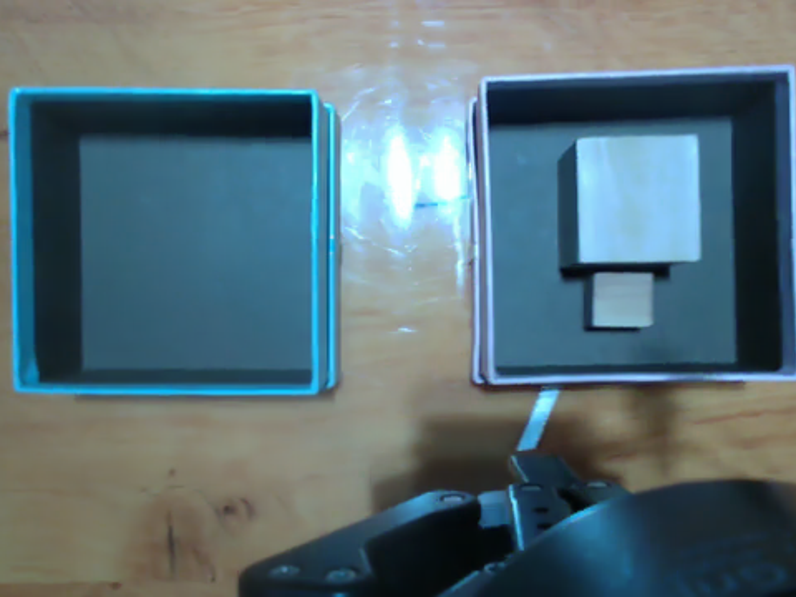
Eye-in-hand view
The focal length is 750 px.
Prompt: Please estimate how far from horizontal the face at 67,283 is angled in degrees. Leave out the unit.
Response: 90

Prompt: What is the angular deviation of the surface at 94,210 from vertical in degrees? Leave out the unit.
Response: 85

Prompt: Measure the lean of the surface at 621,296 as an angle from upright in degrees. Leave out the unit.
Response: 84

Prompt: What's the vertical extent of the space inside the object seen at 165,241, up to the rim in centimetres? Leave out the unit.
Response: 7.3

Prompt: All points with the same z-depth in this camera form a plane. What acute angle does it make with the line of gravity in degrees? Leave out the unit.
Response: 88

